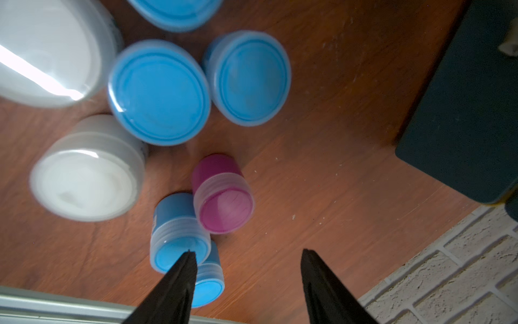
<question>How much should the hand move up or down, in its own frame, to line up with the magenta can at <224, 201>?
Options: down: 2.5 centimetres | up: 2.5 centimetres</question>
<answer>up: 2.5 centimetres</answer>
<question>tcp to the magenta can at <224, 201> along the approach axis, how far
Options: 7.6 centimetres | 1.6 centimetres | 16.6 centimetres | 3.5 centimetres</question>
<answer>1.6 centimetres</answer>
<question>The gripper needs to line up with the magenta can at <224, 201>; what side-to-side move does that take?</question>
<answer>left: 1.6 centimetres</answer>
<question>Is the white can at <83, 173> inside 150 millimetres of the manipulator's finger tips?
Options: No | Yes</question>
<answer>Yes</answer>
